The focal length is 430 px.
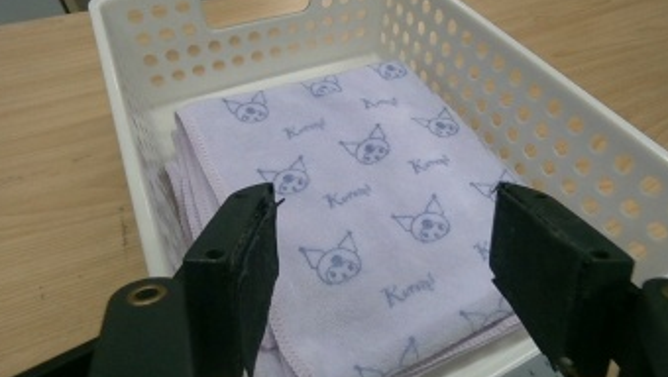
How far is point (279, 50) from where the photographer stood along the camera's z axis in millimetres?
331

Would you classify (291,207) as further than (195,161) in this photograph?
No

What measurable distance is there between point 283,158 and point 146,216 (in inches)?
4.13

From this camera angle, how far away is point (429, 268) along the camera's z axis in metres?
0.204

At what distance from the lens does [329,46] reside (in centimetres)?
34.8

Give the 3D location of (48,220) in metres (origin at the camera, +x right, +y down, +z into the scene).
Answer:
(-0.165, 0.019, 0.247)

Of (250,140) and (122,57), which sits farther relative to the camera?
(122,57)

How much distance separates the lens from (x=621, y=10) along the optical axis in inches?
17.35

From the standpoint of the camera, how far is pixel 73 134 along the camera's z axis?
0.969 feet

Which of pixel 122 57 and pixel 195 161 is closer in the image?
pixel 195 161

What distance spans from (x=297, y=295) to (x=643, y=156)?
166mm

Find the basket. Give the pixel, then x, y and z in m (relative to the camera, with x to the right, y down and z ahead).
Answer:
(610, 165), at (0.133, -0.011, 0.202)

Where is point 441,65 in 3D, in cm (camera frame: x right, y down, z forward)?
(7.5, -8.5, 29.6)

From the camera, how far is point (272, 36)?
322 mm

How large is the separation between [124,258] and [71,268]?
2.7cm

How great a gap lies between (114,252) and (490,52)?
0.242 m

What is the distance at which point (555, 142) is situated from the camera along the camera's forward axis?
0.226m

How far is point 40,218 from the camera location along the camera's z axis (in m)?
0.248
